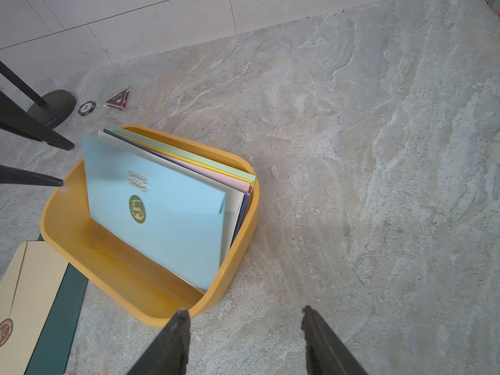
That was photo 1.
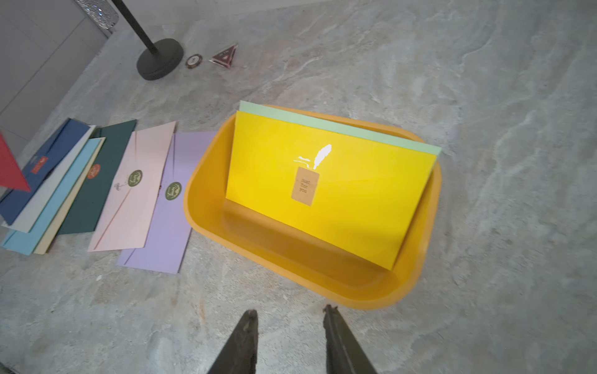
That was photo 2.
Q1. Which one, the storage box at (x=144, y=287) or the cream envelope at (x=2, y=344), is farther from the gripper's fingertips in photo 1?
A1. the cream envelope

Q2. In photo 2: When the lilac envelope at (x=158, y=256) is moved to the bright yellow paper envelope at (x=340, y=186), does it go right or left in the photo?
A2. right

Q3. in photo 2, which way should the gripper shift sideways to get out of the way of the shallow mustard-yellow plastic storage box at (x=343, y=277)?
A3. left

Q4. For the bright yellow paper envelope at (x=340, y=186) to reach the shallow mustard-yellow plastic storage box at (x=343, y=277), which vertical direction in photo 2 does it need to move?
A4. down

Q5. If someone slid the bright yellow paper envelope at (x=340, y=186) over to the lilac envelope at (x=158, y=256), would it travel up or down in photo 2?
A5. down

